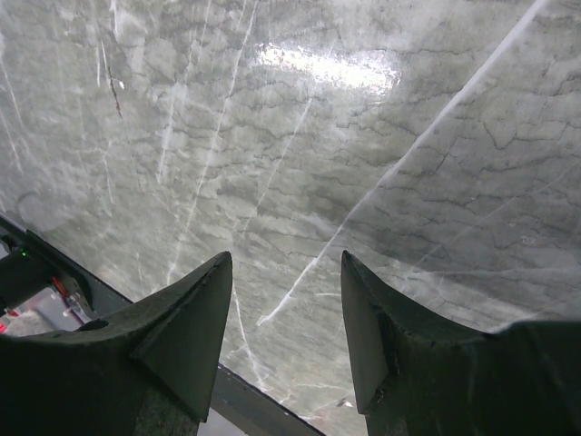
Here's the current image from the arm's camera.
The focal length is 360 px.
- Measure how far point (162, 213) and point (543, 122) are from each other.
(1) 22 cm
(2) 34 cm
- 1
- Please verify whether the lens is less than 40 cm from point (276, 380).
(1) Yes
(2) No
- 1
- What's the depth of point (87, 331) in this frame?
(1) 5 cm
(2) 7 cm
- 2
